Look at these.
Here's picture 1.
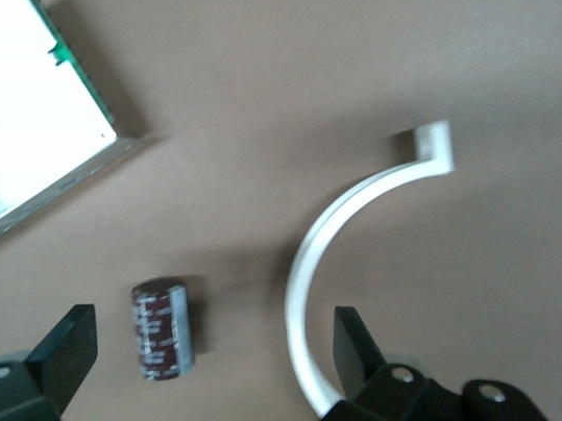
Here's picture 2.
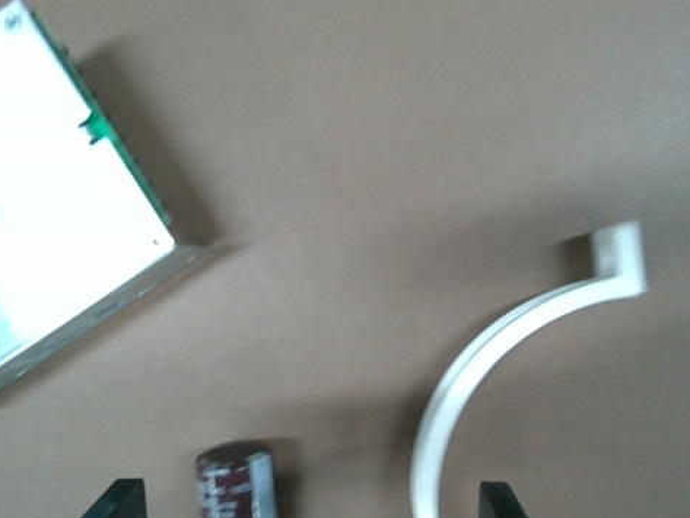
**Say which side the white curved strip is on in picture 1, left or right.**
right

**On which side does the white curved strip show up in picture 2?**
right

